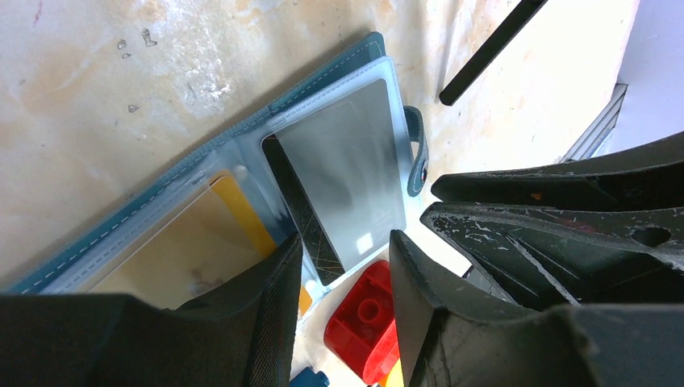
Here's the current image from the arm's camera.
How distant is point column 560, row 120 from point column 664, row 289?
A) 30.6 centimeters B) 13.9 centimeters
A
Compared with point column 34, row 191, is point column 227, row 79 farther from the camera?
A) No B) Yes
B
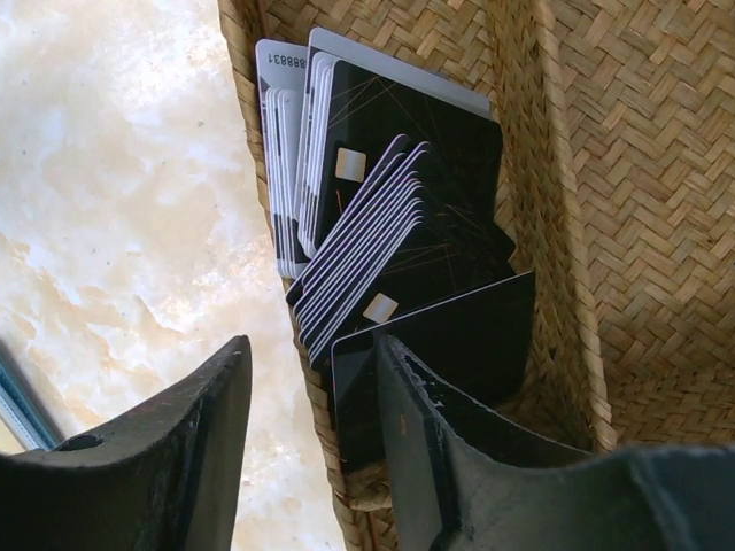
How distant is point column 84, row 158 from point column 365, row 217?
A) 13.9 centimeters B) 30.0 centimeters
A
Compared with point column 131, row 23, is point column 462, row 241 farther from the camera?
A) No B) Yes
A
